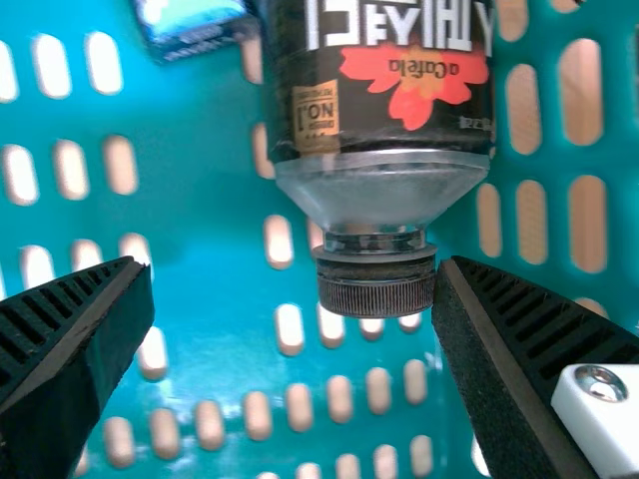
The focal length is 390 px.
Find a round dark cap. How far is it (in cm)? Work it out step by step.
Position in the image: (369, 289)
Endpoints: (319, 288), (434, 286)
Span in pixels = √((434 − 319)² + (288 − 286)²) = 115 px
Actual span ≈ 3.5 cm
Depth = focal length × actual span ÷ span in pixels = 390 × 3.5 ÷ 115 = 11.9 cm
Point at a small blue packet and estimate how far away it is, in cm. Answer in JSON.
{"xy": [181, 29], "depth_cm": 12.4}
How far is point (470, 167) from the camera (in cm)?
10.2
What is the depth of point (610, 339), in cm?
7.5
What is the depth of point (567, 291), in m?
0.11
